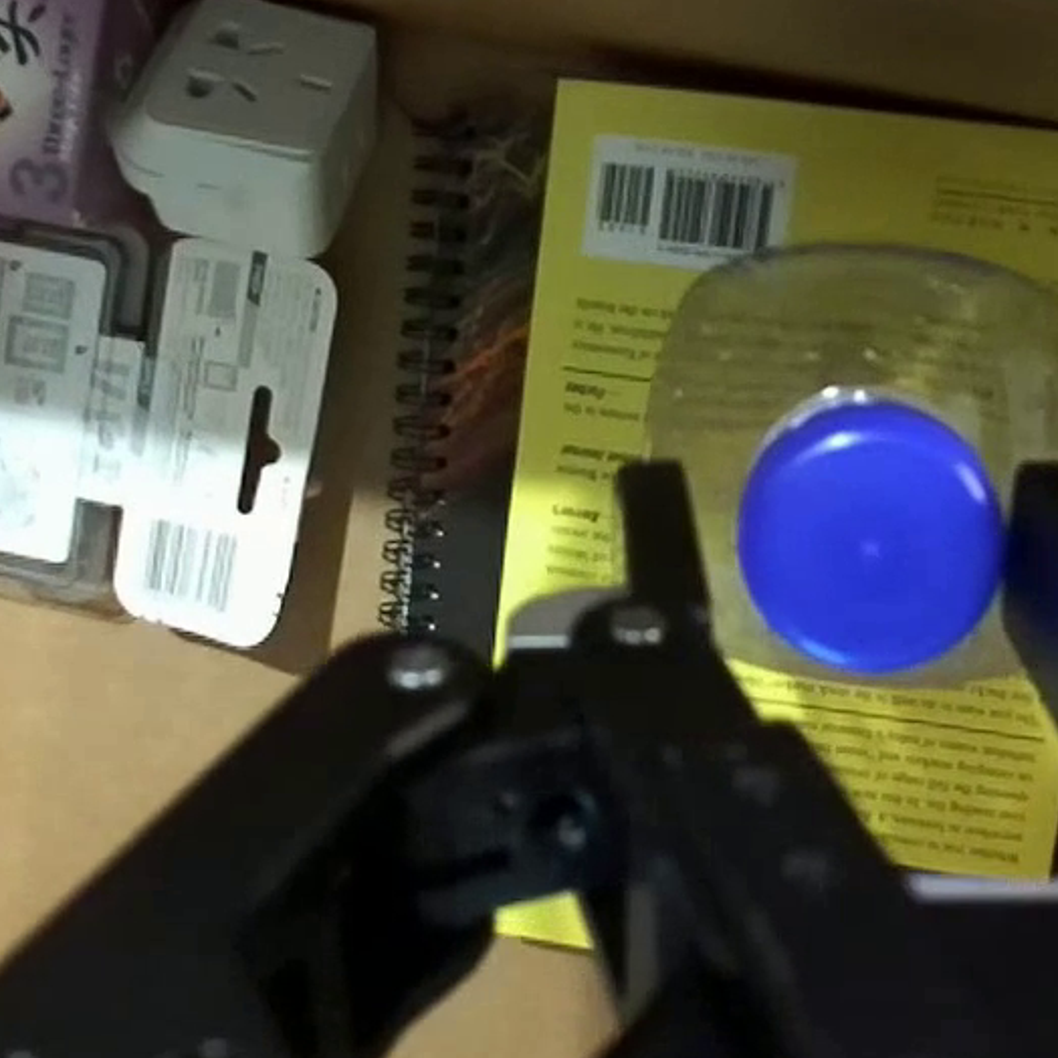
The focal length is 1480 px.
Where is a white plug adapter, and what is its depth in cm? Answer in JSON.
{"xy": [249, 116], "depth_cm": 33.9}
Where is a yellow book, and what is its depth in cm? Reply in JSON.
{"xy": [697, 176], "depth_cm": 34.3}
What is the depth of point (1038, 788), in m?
0.365
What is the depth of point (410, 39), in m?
0.376
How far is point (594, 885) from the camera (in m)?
0.122
